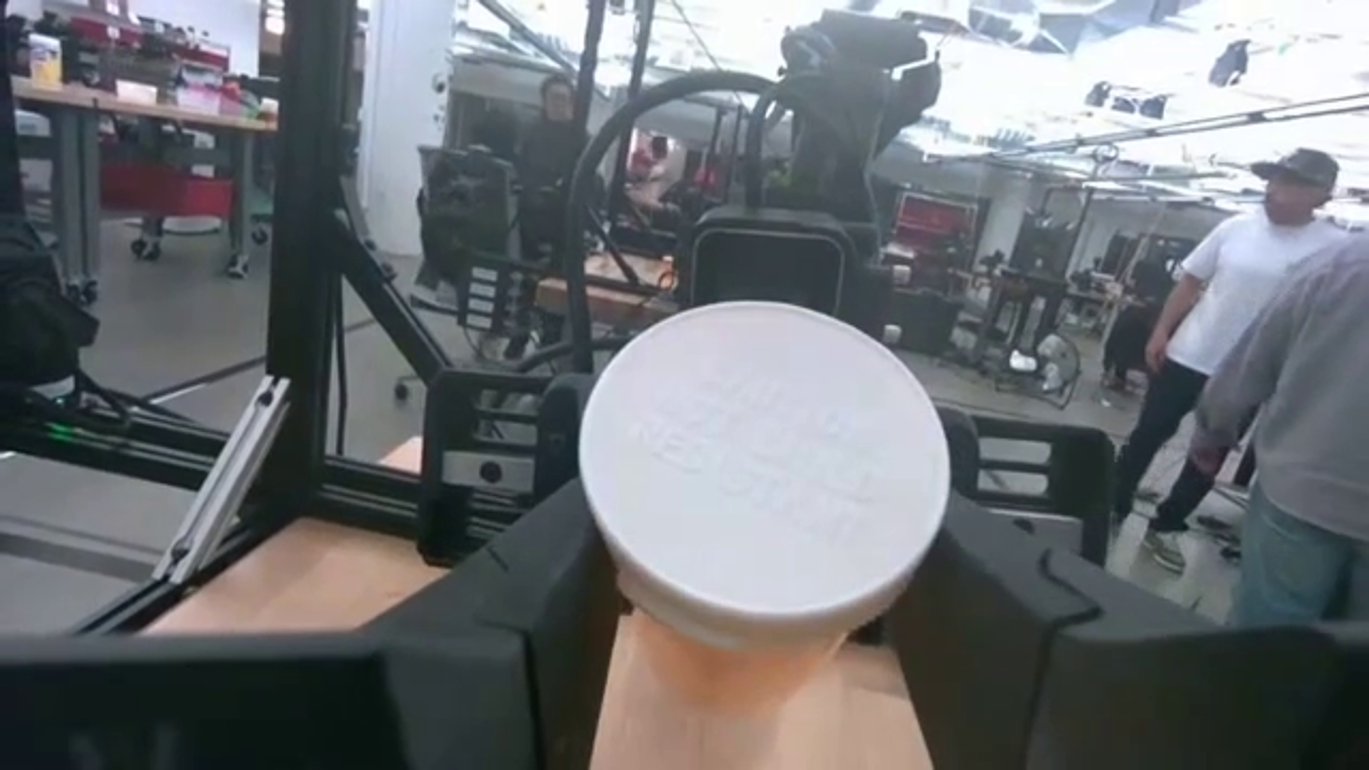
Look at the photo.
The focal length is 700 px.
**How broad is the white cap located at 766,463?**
4.3 cm

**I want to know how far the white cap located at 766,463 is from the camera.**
8.3 cm

